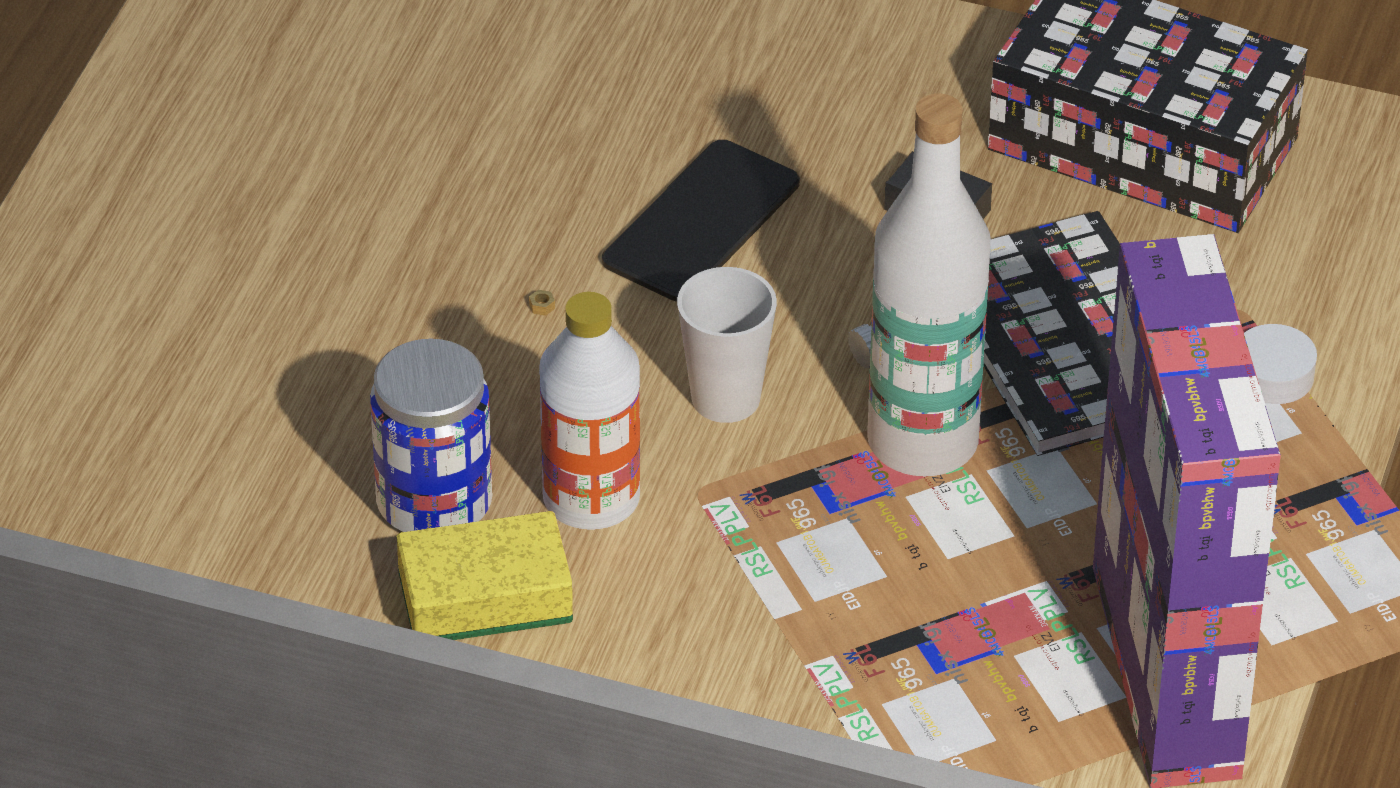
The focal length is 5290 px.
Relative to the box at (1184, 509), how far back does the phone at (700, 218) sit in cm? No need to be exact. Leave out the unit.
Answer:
54
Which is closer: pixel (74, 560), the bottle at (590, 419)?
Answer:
pixel (74, 560)
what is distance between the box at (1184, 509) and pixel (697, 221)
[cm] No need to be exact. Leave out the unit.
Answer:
65
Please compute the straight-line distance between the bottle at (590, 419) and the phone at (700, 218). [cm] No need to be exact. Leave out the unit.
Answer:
32
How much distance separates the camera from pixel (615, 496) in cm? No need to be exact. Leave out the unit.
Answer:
353
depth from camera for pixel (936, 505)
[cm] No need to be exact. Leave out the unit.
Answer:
356
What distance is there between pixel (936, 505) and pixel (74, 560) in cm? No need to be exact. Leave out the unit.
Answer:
76
